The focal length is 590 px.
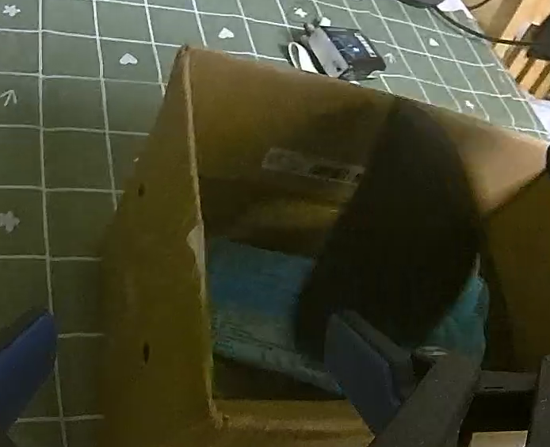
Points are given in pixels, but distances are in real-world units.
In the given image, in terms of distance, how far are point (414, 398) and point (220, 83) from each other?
0.648 feet

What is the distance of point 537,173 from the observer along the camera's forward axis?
35.9cm

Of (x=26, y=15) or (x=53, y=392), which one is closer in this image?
(x=53, y=392)

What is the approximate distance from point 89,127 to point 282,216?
0.526 ft

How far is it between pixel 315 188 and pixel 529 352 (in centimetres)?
18.5

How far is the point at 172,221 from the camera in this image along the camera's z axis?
22.6cm

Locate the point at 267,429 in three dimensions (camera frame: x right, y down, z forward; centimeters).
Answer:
(-0.1, 6.7, 18.3)

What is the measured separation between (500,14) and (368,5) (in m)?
0.246

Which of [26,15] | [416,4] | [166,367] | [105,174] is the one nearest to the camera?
[166,367]

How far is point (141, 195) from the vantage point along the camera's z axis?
0.270 m

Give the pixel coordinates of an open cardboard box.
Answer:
(166,212)

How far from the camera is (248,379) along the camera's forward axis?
0.333m

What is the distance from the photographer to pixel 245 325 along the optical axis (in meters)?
0.329

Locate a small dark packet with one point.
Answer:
(337, 50)

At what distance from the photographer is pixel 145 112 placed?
0.428 m

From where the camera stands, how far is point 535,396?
8.6cm

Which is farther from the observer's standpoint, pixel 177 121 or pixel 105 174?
pixel 105 174

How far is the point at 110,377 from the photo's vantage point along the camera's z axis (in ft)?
0.962

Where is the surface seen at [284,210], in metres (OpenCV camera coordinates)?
(0.006, -0.008, 0.341)
